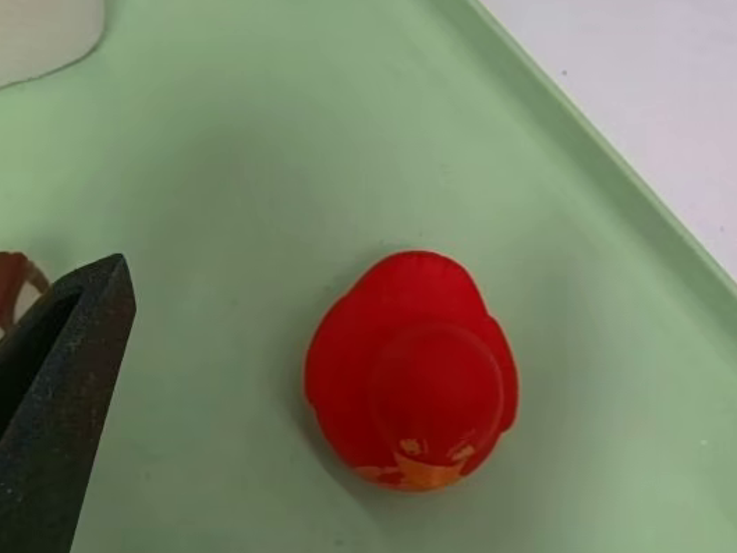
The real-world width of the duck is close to 0.044 meters.
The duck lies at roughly 0.171 meters from the camera.
